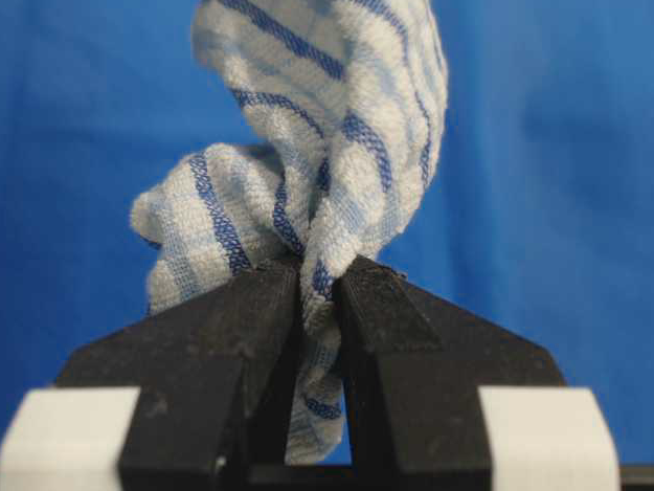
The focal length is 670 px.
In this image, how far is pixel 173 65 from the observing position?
0.456 meters

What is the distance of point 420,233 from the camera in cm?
41.9

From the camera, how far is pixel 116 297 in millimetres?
392

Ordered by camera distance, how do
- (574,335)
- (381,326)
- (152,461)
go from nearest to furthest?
1. (152,461)
2. (381,326)
3. (574,335)

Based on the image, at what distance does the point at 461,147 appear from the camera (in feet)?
1.456

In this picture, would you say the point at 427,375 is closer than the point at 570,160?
Yes

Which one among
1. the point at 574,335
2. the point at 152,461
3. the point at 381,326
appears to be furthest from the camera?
the point at 574,335

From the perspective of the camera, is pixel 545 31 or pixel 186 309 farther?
pixel 545 31

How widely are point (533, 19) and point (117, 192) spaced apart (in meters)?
0.319

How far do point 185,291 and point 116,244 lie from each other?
0.279m

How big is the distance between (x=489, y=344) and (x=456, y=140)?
0.365 metres

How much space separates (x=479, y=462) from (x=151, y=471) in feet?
0.116

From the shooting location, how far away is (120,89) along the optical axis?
0.448 metres

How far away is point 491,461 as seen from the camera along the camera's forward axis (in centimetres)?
7.3

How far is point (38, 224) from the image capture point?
0.409m

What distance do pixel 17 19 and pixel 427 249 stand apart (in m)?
0.330

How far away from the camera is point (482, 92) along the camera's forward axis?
1.510 ft

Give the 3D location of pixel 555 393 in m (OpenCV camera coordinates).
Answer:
(0.027, 0.018, 0.080)

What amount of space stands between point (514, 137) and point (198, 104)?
21.4 centimetres

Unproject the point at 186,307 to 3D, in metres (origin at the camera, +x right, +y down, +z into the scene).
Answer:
(-0.024, 0.011, 0.113)

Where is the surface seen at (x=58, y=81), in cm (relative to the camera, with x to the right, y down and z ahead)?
(-18.4, -11.2, 44.8)

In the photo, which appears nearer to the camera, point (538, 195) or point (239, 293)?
point (239, 293)

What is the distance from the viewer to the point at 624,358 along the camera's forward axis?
1.323 feet
